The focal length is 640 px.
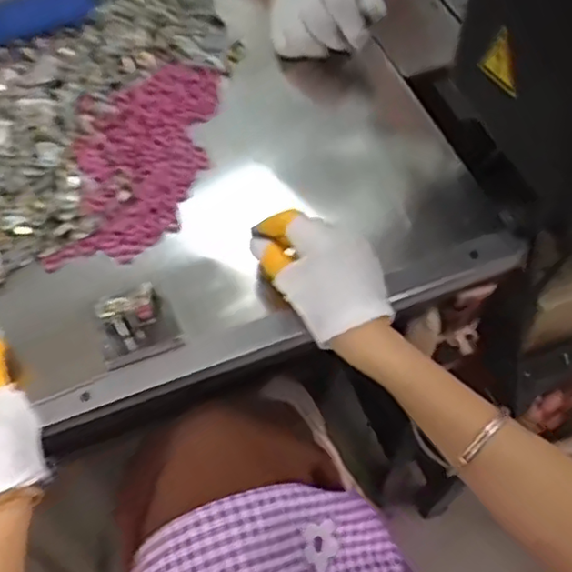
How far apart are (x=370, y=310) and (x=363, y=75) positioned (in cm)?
30.5

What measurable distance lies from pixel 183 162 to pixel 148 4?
0.208 meters

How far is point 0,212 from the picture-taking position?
53.9cm

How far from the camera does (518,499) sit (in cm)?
41.9

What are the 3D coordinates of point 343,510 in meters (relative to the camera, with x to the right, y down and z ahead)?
(0.043, 0.169, 0.479)

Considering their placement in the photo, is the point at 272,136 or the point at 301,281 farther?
the point at 272,136

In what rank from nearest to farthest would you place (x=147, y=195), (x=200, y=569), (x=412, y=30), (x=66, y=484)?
(x=200, y=569) < (x=147, y=195) < (x=412, y=30) < (x=66, y=484)

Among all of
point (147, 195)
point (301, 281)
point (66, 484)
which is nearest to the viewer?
point (301, 281)

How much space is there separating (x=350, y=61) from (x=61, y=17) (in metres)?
0.288

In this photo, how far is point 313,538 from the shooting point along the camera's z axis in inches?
18.15

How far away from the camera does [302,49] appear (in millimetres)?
631

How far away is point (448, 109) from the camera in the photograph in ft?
2.093

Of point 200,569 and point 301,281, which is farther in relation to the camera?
point 301,281

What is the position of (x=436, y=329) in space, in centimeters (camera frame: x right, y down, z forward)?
(14.4, 4.2, 61.2)

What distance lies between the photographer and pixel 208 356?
0.501 meters

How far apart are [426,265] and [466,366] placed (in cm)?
24.8

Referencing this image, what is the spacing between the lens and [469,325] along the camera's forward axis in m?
0.620

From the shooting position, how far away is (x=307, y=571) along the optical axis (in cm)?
44.4

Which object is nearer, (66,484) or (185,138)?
(185,138)

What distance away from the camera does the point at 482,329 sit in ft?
2.099

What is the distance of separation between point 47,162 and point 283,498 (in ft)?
1.119

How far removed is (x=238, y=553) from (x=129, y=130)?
0.376m

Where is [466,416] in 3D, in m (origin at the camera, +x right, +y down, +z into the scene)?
(0.125, 0.090, 0.441)
